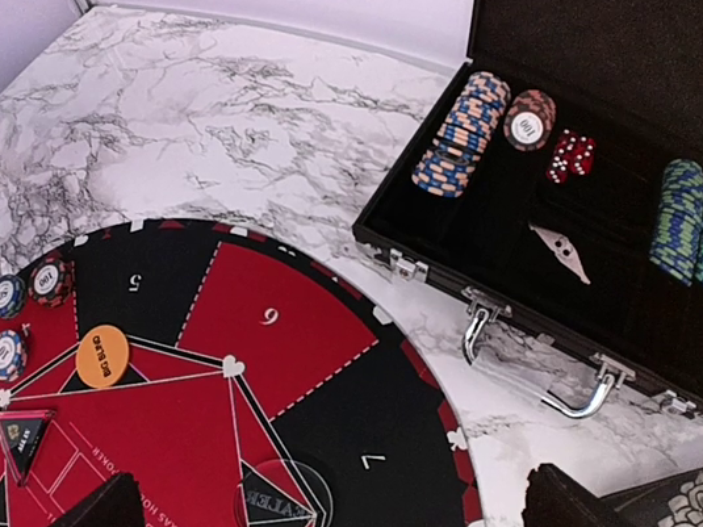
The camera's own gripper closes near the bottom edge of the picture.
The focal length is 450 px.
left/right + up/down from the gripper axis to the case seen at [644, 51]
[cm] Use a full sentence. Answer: The sideways and vertical offset from the gripper's axis to the case seen at [644, 51] is 24.1 centimeters to the right and 12.5 centimeters up.
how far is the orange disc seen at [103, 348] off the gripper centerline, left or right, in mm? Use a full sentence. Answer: The lateral shift required before the jaws line up with the orange disc seen at [103, 348] is 170 millimeters to the left.
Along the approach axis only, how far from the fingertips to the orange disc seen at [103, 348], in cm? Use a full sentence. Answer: Looking down the gripper's axis, the fingertips are behind the orange disc seen at [103, 348] by 19.2 centimeters.
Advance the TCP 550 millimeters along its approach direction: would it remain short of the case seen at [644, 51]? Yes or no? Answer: No.
